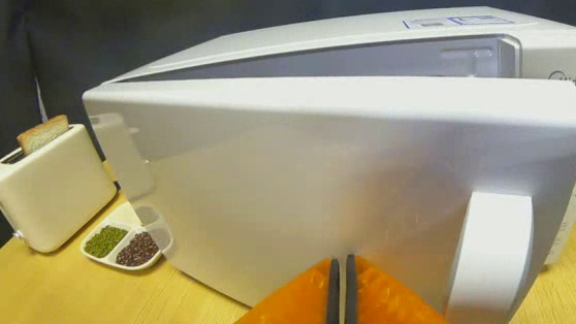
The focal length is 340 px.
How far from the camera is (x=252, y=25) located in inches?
23.85

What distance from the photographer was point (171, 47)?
0.659 m

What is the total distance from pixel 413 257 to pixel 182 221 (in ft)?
0.543

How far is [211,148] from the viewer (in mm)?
158

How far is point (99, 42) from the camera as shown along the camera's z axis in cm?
67.8

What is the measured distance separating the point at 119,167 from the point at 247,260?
13.7cm

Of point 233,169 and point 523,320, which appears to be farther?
point 523,320

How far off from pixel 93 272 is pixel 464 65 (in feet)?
1.579

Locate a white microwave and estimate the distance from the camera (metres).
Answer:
(556, 54), 0.124 metres

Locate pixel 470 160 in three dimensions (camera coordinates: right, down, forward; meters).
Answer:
(0.056, 0.001, 0.095)

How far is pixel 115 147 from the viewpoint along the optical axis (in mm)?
237

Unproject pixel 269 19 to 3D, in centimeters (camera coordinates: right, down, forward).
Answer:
(-4.3, -30.9, 59.3)

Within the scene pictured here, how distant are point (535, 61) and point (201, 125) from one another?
169 millimetres

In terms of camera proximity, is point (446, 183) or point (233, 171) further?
point (233, 171)

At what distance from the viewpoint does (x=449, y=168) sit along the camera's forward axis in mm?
100

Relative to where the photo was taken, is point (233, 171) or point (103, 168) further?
point (103, 168)

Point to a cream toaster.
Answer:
[48, 189]

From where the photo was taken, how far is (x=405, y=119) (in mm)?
98

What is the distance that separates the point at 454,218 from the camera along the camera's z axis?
11.0 cm
